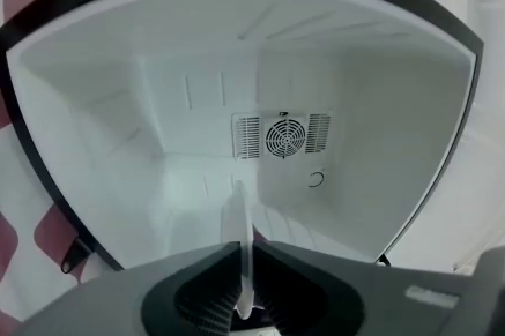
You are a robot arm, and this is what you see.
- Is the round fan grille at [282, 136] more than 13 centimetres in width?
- no
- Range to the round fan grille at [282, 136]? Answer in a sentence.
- The round fan grille at [282, 136] sits 13.9 inches from the camera.
